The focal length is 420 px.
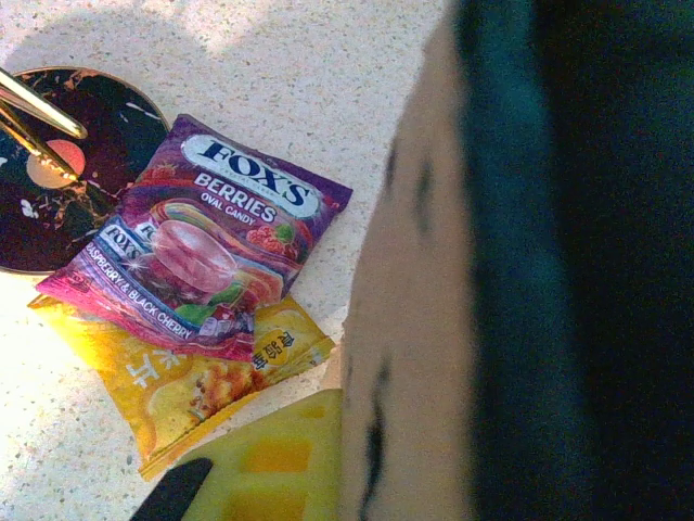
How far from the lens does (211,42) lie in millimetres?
345

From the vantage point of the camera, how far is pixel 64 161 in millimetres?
276

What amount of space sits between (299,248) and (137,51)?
0.717 ft

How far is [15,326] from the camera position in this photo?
0.27 meters

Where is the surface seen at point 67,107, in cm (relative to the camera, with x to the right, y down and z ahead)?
(-19.6, -10.6, 29.3)

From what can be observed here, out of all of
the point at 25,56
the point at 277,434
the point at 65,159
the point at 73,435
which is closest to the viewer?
the point at 277,434

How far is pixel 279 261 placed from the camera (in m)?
0.26

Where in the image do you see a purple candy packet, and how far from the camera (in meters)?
(206,255), 0.247 meters

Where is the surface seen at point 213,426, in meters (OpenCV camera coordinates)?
(-0.079, 0.098, 0.249)

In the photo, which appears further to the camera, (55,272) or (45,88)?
(45,88)

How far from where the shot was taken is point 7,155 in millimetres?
279

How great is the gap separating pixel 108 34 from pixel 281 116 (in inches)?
6.06

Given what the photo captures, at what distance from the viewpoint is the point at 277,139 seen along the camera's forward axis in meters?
0.33

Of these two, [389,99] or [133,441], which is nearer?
[133,441]

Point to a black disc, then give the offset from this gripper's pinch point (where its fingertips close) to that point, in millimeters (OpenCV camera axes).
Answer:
(54, 179), offset (-196, -88, 185)

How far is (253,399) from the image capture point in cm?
27.9

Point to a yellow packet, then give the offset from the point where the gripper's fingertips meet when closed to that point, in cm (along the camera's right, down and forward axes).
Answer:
(184, 380), offset (-9.8, 3.8, 15.8)

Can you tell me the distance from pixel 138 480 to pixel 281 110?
0.28 m

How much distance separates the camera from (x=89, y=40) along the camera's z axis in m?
0.33

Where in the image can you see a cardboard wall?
[412, 326]

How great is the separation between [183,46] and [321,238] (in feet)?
0.65
